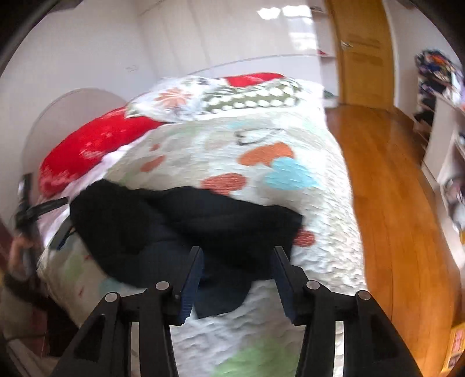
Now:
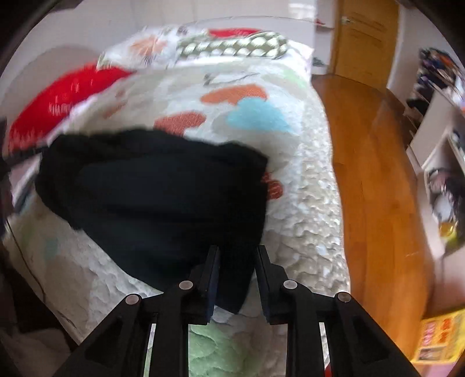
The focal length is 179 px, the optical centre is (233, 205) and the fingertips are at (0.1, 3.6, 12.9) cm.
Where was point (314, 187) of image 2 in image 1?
[338, 232]
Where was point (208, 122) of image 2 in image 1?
[249, 184]
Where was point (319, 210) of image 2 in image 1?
[343, 250]
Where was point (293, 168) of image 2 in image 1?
[321, 219]
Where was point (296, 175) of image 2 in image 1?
[324, 224]
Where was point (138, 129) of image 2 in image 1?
[185, 187]
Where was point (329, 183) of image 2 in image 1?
[350, 225]
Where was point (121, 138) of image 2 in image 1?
[167, 195]
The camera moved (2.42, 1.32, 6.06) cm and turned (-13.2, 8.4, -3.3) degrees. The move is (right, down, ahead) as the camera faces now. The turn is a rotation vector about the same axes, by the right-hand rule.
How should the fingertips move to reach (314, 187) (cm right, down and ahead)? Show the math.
Same point in image 1: (338, 232)
Lens distortion: too large to triangulate
Depth by eye ≈ 20.2 cm
Right of the camera ≈ 9.8 cm
Down from the camera ≈ -2.2 cm
From the fingertips = (right, down, depth) - fingertips = (9.8, -2.2, 20.2) - (0.1, 3.6, 12.9) = (9.7, -5.8, 7.3) cm
Would closing now pinch that exact spot? no
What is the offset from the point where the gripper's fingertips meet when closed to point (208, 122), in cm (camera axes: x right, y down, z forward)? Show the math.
Same point in image 1: (249, 184)
Lens distortion: too large to triangulate
Depth by eye ≈ 23.5 cm
Right of the camera ≈ -3.6 cm
Down from the camera ≈ -11.9 cm
From the fingertips = (right, down, depth) - fingertips = (-3.6, -11.9, 23.5) - (0.1, 3.6, 12.9) = (-3.7, -15.5, 10.6) cm
Would closing now pinch that exact spot? no
